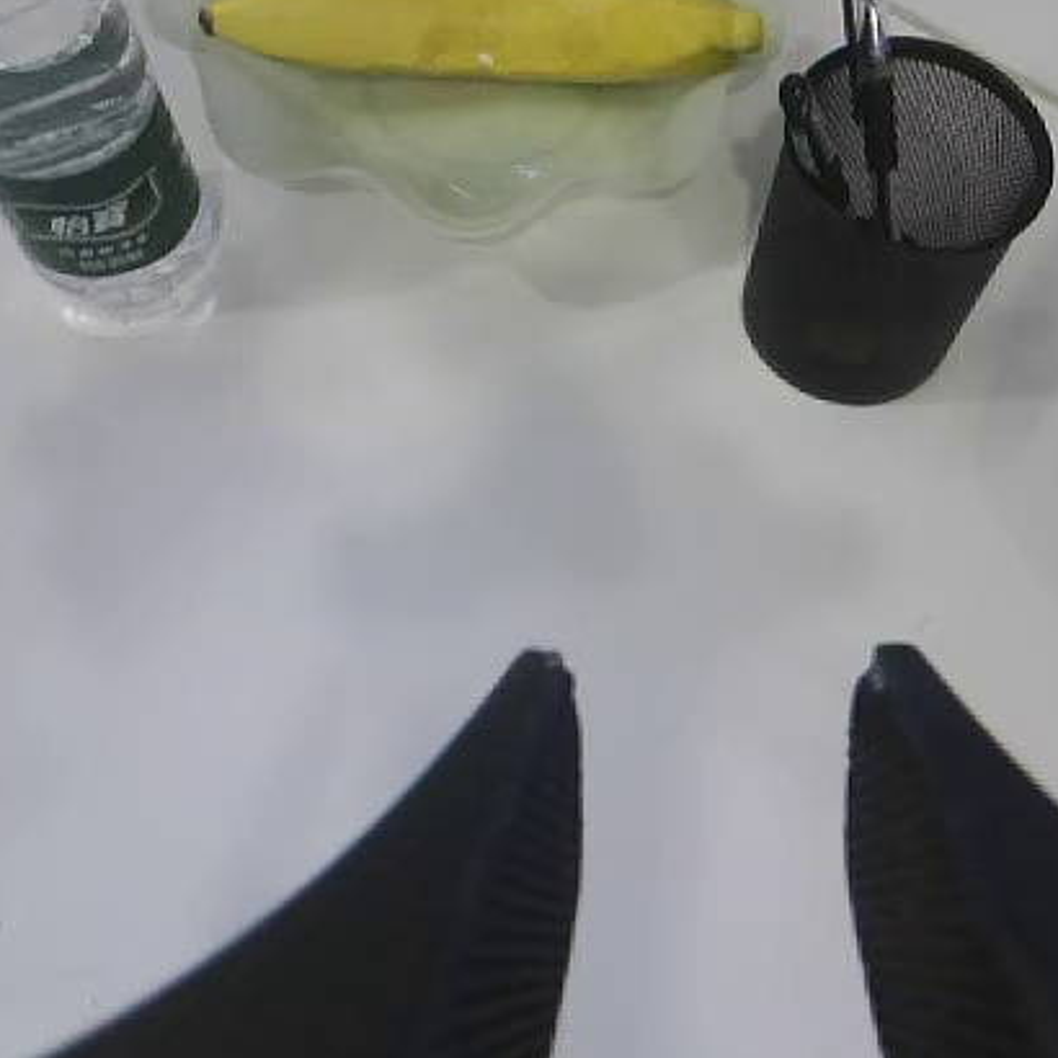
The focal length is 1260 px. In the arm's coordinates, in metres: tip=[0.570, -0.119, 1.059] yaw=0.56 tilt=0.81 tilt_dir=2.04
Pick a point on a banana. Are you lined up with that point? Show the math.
Banana: pixel (411, 21)
Spot straight below the gripper: (605, 850)
Offset right in the image: about -0.074 m
Offset up in the image: about 0.285 m
Image right, in the arm's axes = (cos(yaw), sin(yaw)) = (cos(0.56), sin(0.56)) = (0.847, 0.531)
Image up, in the arm's axes = (-sin(yaw), cos(yaw)) = (-0.531, 0.847)
Move = offset right * image right + offset up * image up = -0.074 * (0.847, 0.531) + 0.285 * (-0.531, 0.847) = (-0.214, 0.202) m
Target = tip + move = (0.570, -0.119) + (-0.214, 0.202) = (0.356, 0.083) m
Distance to move = sqrt((-0.214)^2 + 0.202^2) = 0.294 m
Lined up (within 0.02 m)? 0.294 >= 0.02, so no
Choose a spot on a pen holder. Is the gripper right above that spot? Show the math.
Pen holder: pixel (858, 305)
Spot straight below the gripper: (605, 850)
Offset right in the image: about 0.074 m
Offset up in the image: about 0.156 m
Image right, in the arm's axes = (cos(yaw), sin(yaw)) = (cos(0.56), sin(0.56)) = (0.847, 0.531)
Image up, in the arm's axes = (-sin(yaw), cos(yaw)) = (-0.531, 0.847)
Move = offset right * image right + offset up * image up = 0.074 * (0.847, 0.531) + 0.156 * (-0.531, 0.847) = (-0.020, 0.171) m
Target = tip + move = (0.570, -0.119) + (-0.020, 0.171) = (0.550, 0.052) m
Distance to move = sqrt((-0.020)^2 + 0.171^2) = 0.172 m
Lined up (within 0.02 m)? 0.172 >= 0.02, so no
